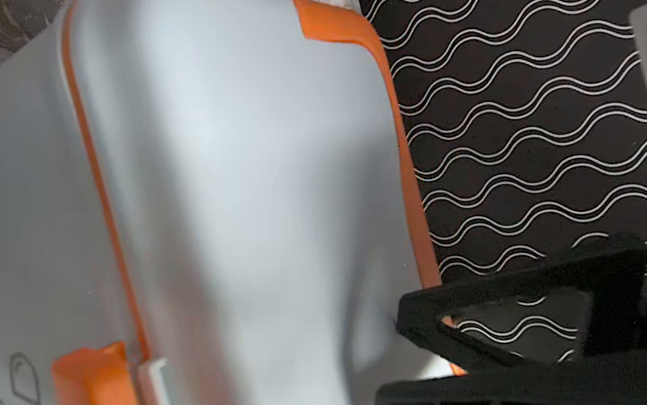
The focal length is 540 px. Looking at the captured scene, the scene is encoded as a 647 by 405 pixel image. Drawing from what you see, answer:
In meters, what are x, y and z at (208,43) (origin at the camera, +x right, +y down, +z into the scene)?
(-0.030, -0.038, 0.139)

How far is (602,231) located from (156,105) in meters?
0.608

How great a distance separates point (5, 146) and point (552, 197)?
60.6cm

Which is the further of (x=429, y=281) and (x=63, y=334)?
(x=429, y=281)

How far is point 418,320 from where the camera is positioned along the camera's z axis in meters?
0.194

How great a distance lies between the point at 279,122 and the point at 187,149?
3.9 cm

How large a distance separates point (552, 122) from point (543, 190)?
71 mm

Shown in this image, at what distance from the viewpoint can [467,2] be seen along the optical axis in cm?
66.3

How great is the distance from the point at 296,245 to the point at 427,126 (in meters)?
0.576

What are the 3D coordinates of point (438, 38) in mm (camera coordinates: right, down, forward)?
(134, -184, 683)

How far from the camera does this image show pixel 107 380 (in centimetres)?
12.2

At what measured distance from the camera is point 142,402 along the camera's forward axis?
0.422 feet

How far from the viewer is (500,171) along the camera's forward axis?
2.197 feet

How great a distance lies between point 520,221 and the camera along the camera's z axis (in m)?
0.666

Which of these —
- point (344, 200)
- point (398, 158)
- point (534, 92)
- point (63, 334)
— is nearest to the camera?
point (63, 334)

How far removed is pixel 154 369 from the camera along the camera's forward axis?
12.7 cm

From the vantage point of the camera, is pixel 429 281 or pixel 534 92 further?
pixel 534 92

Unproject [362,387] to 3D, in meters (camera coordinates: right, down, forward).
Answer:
(0.011, 0.055, 0.170)

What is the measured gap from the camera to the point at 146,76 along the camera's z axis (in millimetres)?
126

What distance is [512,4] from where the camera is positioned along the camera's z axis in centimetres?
64.1

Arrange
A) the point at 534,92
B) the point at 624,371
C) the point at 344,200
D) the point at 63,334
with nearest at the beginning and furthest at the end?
the point at 624,371 → the point at 63,334 → the point at 344,200 → the point at 534,92

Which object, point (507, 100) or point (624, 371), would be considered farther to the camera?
point (507, 100)

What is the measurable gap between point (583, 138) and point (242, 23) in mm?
558
